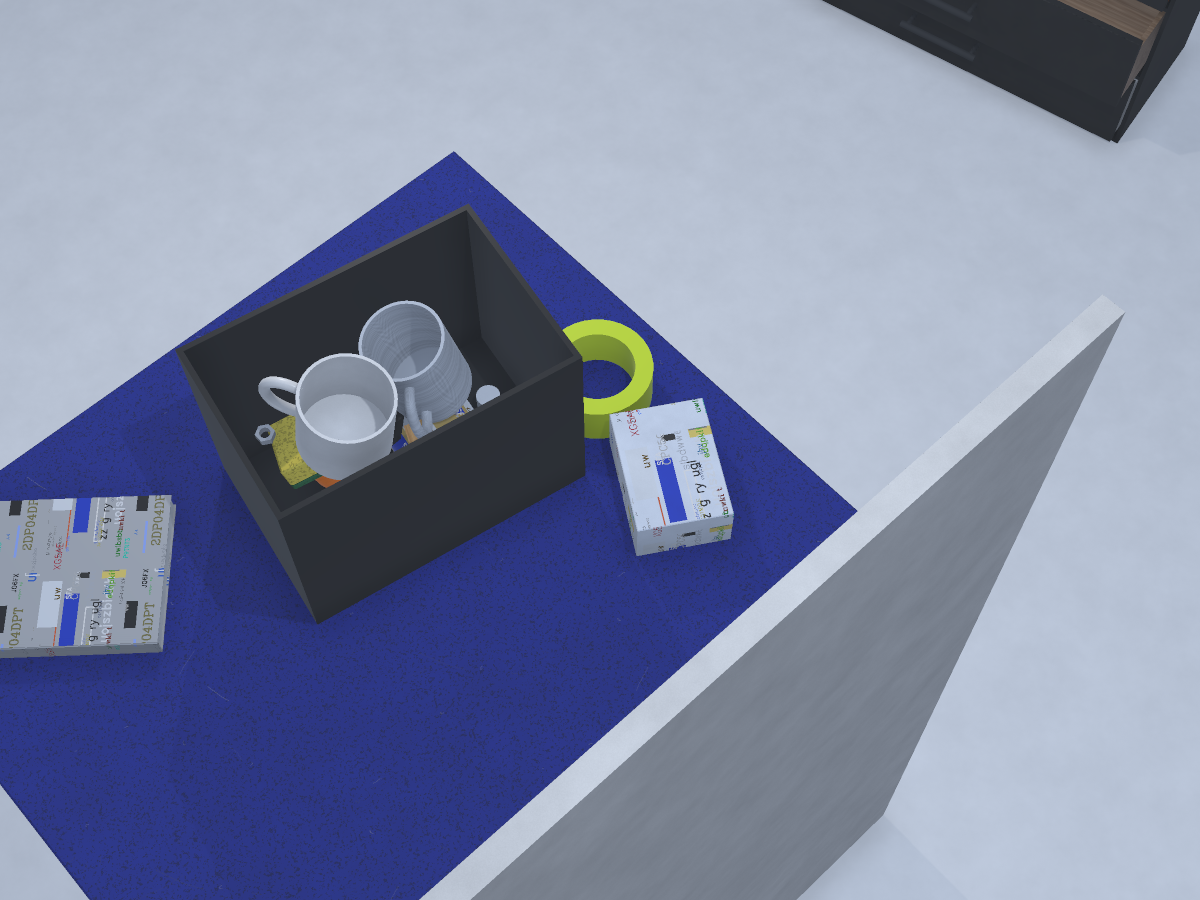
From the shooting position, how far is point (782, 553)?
1635 millimetres

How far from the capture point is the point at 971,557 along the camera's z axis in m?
1.380

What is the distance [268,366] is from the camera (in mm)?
1581

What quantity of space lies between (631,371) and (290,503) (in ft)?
1.204

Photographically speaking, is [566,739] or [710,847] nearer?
[710,847]

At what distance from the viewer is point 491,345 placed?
5.688 feet

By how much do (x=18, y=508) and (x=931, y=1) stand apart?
62.96 inches

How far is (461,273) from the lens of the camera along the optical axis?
1641mm

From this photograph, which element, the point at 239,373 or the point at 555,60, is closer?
the point at 239,373

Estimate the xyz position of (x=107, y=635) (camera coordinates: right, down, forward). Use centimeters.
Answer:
(-45.9, 17.3, 157.3)

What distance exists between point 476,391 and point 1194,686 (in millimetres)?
1139

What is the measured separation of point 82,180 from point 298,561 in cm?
143.3

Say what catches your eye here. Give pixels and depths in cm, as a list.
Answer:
- box [670,477]: 161.4 cm

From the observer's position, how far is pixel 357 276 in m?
1.549

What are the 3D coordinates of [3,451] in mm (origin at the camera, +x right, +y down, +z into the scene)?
(-867, 2, 2452)

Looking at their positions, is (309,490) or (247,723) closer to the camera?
(247,723)

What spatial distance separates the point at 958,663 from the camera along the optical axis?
2.286 m

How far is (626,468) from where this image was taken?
1.619 metres
